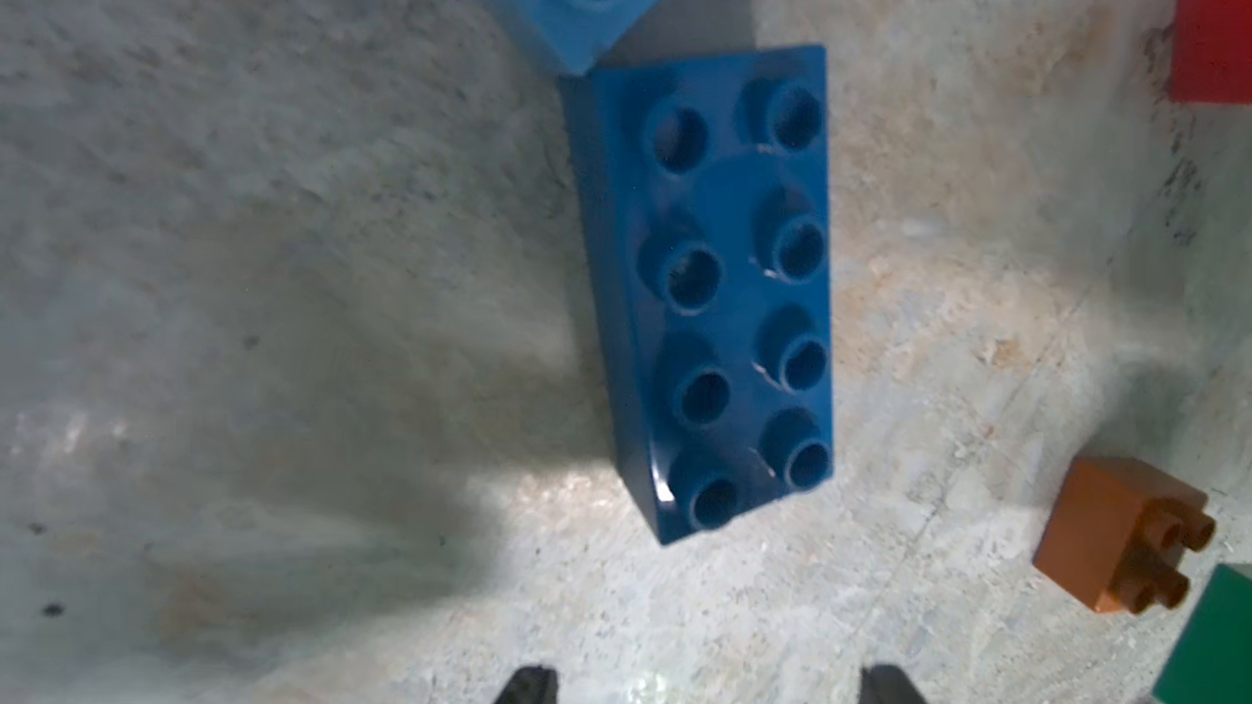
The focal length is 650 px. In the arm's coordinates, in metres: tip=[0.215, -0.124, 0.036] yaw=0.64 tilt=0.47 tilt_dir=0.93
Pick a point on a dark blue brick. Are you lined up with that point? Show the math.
Dark blue brick: at (715, 290)
Going straight down, the gripper lands at: (637, 562)
Gap right in the image ~ 0.005 m
Gap up in the image ~ 0.055 m
Image right, in the arm's axes = (cos(yaw), sin(yaw)) = (cos(0.64), sin(0.64)) = (0.802, 0.597)
Image up, in the arm's axes = (-sin(yaw), cos(yaw)) = (-0.597, 0.802)
Move = gap right * image right + gap up * image up = 0.005 * (0.802, 0.597) + 0.055 * (-0.597, 0.802) = (-0.029, 0.047) m
Goal = tip + move = (0.215, -0.124) + (-0.029, 0.047) = (0.186, -0.077) m
Length of the move = sqrt((-0.029)**2 + 0.047**2) = 0.055 m
Lined up (within 0.02 m)? 0.055 >= 0.02, so no
